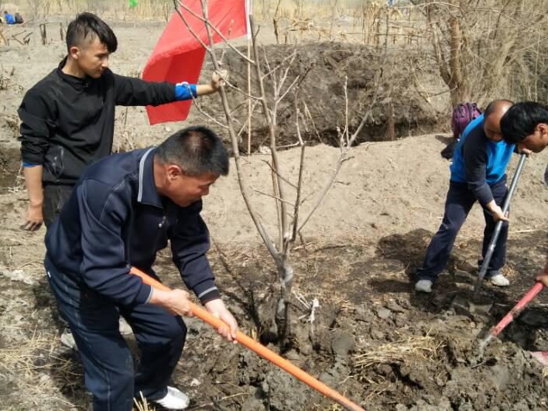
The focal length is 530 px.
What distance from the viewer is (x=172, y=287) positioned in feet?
14.8

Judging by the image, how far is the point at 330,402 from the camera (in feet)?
10.5

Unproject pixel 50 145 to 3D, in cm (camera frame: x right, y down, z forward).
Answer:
(-135, -36, 329)

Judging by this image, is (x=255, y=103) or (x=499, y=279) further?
(x=499, y=279)

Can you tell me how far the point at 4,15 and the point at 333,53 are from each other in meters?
9.18

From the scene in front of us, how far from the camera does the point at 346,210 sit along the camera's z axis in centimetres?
619

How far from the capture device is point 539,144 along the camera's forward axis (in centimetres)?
284

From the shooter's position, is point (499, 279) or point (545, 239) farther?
point (545, 239)

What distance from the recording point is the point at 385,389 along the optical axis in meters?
3.31

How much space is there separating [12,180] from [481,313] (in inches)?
299

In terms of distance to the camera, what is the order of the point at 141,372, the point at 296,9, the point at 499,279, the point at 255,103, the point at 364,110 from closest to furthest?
the point at 141,372
the point at 255,103
the point at 499,279
the point at 364,110
the point at 296,9

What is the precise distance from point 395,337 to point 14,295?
9.57 ft

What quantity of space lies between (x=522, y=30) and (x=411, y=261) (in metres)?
4.26

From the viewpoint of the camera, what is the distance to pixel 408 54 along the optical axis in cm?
794

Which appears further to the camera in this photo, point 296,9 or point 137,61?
point 296,9

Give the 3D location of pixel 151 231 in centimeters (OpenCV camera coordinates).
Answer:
(-55, 12, 240)

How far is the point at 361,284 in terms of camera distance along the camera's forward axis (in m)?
4.54

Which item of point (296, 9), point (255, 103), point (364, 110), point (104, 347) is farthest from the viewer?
point (296, 9)

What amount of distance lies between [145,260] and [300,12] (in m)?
11.1

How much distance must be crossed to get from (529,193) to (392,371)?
419 centimetres

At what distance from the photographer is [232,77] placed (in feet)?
31.0

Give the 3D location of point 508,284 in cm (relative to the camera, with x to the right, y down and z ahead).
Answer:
(202, 68, 445)

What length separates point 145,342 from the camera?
2.72m
